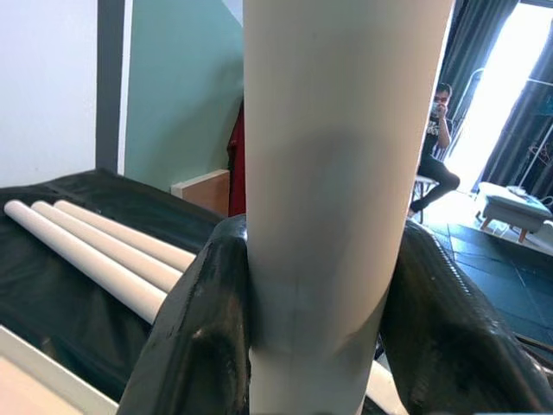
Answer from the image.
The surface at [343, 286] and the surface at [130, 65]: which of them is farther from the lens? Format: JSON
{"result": "surface at [130, 65]"}
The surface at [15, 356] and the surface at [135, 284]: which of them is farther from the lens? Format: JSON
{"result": "surface at [135, 284]"}
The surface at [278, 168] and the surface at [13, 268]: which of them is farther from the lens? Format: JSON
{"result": "surface at [13, 268]"}
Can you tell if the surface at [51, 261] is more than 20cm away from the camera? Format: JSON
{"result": true}
